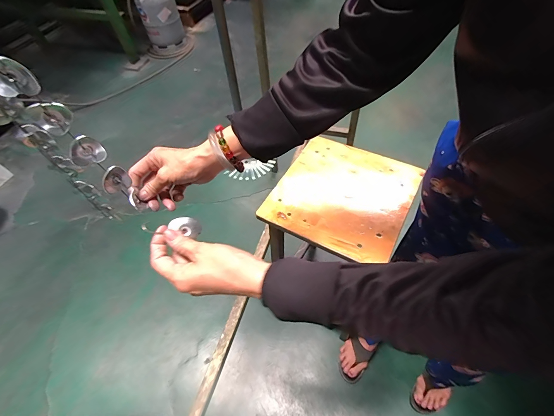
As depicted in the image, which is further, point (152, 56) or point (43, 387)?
point (152, 56)

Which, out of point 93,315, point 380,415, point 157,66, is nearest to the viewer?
point 380,415

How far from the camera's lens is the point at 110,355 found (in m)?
1.08

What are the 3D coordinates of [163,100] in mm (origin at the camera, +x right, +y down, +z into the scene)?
(-798, -755, 2009)

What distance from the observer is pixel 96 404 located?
3.203 feet

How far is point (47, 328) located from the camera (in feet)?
3.82

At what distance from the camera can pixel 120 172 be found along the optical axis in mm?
360

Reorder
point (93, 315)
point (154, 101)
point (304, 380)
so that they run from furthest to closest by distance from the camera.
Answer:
point (154, 101) → point (93, 315) → point (304, 380)

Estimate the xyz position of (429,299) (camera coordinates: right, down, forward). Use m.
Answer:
(0.119, 0.071, 0.223)

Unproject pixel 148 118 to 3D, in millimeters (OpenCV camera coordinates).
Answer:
(-854, -594, 1904)

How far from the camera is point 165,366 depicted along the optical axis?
1.04m

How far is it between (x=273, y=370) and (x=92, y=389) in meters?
0.64

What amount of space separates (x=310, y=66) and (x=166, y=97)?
198.6 cm

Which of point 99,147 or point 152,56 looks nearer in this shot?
point 99,147

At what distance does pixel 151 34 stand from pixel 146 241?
1.70m

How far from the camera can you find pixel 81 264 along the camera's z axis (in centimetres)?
127.6

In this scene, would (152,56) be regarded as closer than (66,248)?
No

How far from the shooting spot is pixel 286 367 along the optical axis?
1.02 meters

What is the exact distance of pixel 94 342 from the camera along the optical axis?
1104 millimetres

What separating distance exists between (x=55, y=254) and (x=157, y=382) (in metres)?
0.77

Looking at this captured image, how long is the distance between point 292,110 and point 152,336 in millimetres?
1119

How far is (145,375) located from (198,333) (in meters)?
0.22

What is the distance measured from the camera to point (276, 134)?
1.215 feet
